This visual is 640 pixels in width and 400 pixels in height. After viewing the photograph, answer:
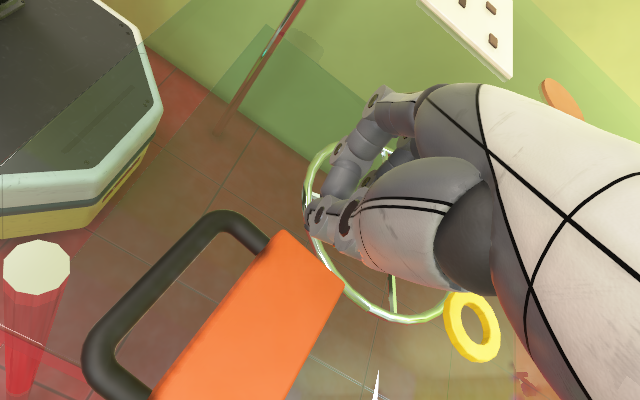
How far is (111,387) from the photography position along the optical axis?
158mm

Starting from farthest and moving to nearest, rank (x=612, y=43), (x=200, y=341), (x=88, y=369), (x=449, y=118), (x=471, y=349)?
(x=612, y=43) → (x=471, y=349) → (x=200, y=341) → (x=88, y=369) → (x=449, y=118)

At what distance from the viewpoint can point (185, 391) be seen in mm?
176

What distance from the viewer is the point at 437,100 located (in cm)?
12.0

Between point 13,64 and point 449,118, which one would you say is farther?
point 13,64

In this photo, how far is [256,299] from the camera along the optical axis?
21.1cm

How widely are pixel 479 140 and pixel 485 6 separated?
632mm

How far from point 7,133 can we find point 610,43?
1173 mm

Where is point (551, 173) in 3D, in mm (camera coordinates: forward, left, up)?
(71, -39, 4)

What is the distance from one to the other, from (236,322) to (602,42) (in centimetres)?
103.4

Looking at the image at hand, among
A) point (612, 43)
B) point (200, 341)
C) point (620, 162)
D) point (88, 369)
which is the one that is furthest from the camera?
point (612, 43)

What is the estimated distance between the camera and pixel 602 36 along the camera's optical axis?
2.963 feet

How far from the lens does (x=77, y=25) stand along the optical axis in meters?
0.88

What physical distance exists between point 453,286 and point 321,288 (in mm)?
146

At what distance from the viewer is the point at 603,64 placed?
0.94m

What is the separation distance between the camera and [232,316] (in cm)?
20.1

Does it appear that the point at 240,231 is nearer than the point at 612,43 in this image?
Yes

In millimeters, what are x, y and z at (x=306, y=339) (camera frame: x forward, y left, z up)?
(216, 7, -70)

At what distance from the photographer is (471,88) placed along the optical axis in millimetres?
115

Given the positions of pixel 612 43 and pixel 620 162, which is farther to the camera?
pixel 612 43

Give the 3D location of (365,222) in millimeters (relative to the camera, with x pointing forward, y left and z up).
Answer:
(111, -12, -6)

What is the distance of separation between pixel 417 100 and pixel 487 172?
0.06 metres

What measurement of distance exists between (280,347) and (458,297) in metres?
0.15
